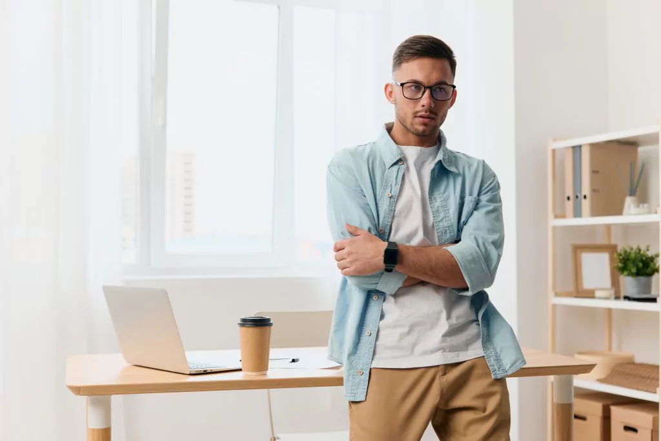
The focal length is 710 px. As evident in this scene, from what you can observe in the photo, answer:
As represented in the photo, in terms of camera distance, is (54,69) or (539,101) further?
(539,101)

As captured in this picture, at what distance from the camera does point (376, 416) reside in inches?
58.2

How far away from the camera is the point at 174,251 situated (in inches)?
127

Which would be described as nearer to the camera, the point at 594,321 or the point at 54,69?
the point at 54,69

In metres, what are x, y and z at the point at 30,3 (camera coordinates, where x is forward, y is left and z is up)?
(2.69, 1.13, 0.82)

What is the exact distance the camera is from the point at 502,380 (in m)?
1.53

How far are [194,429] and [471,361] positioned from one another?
1.82 metres

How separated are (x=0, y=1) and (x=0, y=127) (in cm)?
46

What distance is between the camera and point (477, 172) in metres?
1.67

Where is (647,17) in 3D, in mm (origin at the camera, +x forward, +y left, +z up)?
(3234, -1435, 917)

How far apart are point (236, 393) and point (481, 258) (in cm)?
179

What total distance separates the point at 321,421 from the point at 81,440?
39.7 inches

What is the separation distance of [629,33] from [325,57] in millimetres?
1420

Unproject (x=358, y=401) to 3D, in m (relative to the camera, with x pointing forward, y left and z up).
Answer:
(1.50, -0.06, -0.38)

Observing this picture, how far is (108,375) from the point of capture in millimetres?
1741

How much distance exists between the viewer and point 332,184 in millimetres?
1634

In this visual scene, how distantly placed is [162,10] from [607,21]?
82.6 inches

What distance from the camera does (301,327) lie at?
2406mm

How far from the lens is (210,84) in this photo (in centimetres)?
326

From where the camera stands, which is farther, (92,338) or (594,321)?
(594,321)

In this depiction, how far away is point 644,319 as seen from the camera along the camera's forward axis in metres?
3.26
